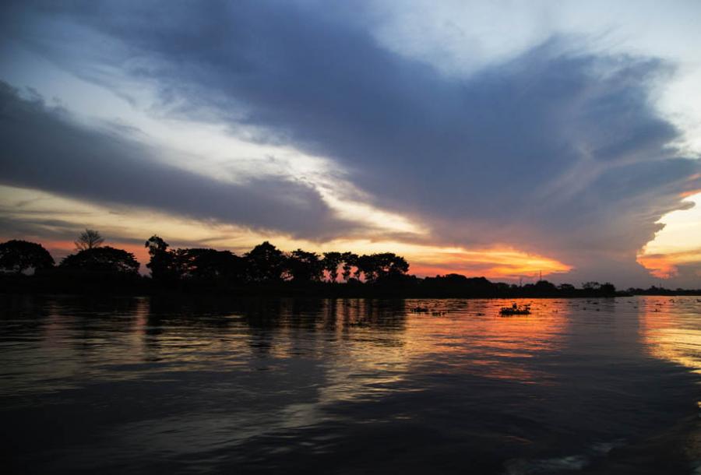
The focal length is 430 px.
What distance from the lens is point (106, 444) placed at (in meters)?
9.25

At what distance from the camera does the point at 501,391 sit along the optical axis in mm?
14867

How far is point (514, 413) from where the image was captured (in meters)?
12.1

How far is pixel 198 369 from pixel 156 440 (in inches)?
323

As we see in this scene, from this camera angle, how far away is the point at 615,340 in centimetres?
3128

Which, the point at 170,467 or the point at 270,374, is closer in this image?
the point at 170,467

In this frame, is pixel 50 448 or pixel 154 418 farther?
pixel 154 418

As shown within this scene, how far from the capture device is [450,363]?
803 inches

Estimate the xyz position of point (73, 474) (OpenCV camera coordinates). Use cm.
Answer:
(-498, 426, 769)

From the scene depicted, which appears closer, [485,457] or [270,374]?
[485,457]

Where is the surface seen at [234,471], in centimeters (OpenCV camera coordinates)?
(-217, 437, 798)

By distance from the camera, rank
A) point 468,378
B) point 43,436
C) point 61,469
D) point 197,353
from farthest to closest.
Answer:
point 197,353 → point 468,378 → point 43,436 → point 61,469

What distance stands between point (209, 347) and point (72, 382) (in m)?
9.26

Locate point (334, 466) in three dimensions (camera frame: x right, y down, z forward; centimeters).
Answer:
(-31, 444, 827)

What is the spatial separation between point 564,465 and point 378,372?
9.66m

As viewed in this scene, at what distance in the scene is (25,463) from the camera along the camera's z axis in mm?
8133

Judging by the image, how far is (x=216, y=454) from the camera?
8.80 m

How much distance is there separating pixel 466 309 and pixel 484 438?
69.2 m

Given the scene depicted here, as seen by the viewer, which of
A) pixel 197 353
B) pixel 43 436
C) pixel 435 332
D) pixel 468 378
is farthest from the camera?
pixel 435 332

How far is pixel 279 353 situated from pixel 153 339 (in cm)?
917

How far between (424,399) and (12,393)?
12.6 metres

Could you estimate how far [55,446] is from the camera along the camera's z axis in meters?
9.04

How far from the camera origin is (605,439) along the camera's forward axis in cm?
1023
